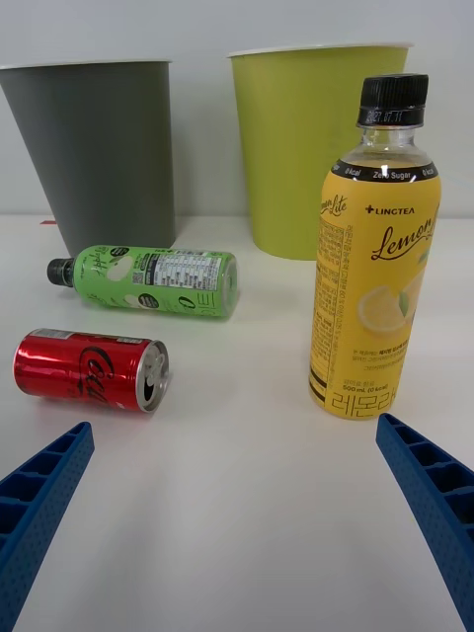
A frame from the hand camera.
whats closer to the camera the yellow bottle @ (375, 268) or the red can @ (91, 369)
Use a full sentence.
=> When the yellow bottle @ (375, 268) and the red can @ (91, 369) are compared by distance to the camera, the closer is the yellow bottle.
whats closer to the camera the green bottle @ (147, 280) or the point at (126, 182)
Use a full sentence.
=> When the green bottle @ (147, 280) and the point at (126, 182) are compared by distance to the camera, the closer is the green bottle @ (147, 280).
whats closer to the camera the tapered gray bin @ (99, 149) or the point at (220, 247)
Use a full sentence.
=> When the tapered gray bin @ (99, 149) and the point at (220, 247) are compared by distance to the camera, the closer is the tapered gray bin @ (99, 149).
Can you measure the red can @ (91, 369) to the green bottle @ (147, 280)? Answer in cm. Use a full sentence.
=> The green bottle @ (147, 280) lies at a distance from the red can @ (91, 369) of about 12.8 centimetres.
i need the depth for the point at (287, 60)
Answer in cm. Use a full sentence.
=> Along the camera's viewing axis, the point at (287, 60) is 37.4 centimetres out.
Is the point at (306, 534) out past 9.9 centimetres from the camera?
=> yep
